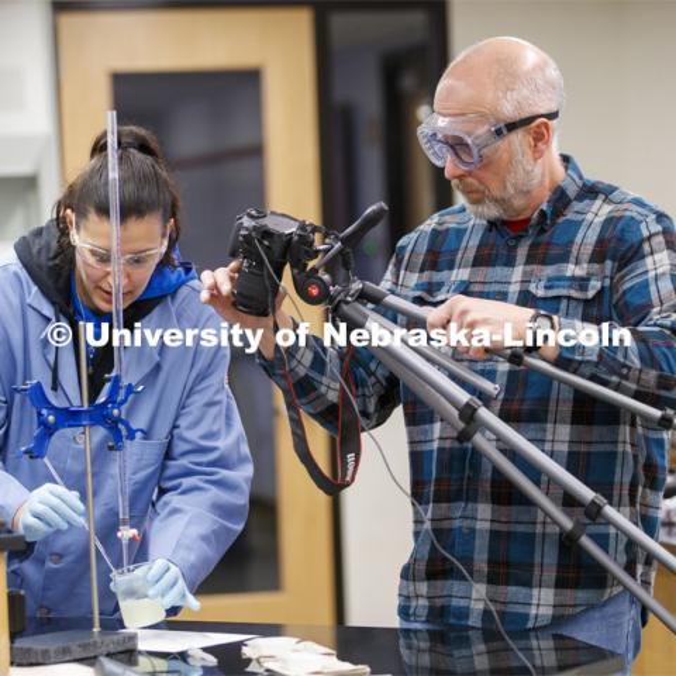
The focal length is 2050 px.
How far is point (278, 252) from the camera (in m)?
2.466
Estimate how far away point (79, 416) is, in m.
2.461
